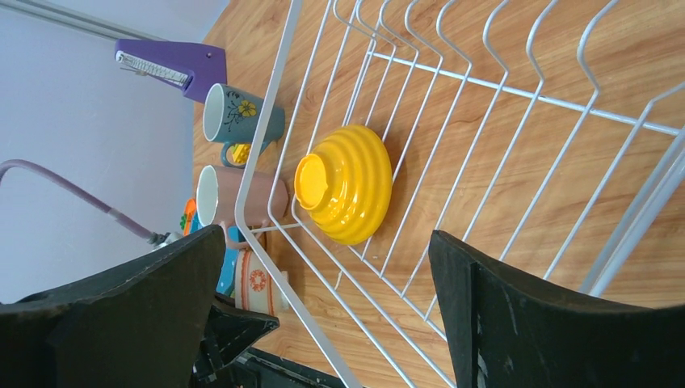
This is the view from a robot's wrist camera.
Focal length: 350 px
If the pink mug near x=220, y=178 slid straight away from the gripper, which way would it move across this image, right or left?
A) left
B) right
A
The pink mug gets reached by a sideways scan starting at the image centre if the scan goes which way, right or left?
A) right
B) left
B
